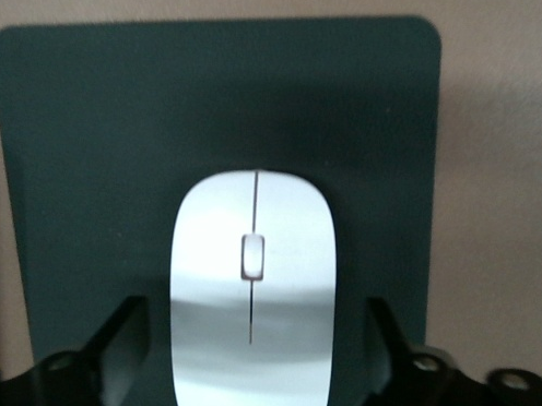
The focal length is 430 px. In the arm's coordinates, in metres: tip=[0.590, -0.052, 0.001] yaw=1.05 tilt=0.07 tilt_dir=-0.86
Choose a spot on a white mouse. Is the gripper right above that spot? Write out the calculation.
White mouse: at (254, 282)
Spot straight below the gripper: (255, 326)
Error right in the picture ≈ 0.001 m
Error up in the picture ≈ 0.022 m
Picture right, in the arm's axes = (cos(yaw), sin(yaw)) = (cos(1.05), sin(1.05)) = (0.498, 0.867)
Picture up, in the arm's axes = (-sin(yaw), cos(yaw)) = (-0.867, 0.498)
Move = error right × picture right + error up × picture up = 0.001 × (0.498, 0.867) + 0.022 × (-0.867, 0.498) = (-0.019, 0.012) m
New position = tip + move = (0.590, -0.052) + (-0.019, 0.012) = (0.571, -0.040) m
Distance to move = √((-0.019)² + 0.012²) = 0.022 m
Lined up (within 0.02 m)? 0.022 ≥ 0.02, so no
